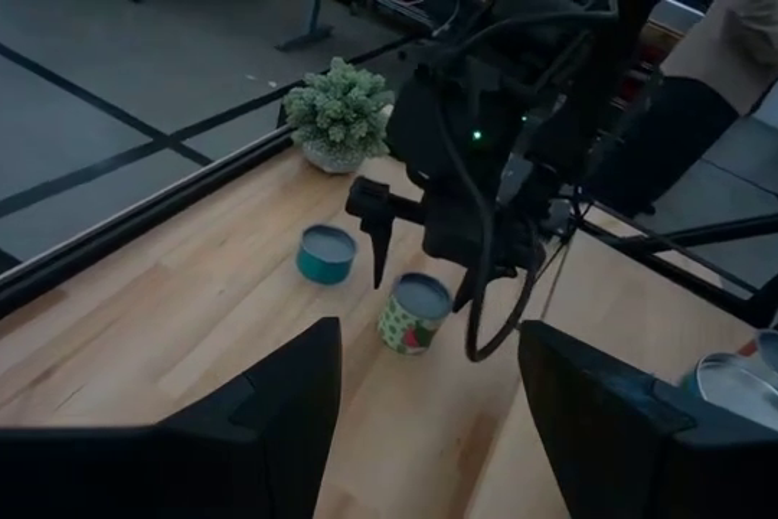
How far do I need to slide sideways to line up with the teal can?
Left 9.0 cm
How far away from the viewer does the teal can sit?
51.4 cm
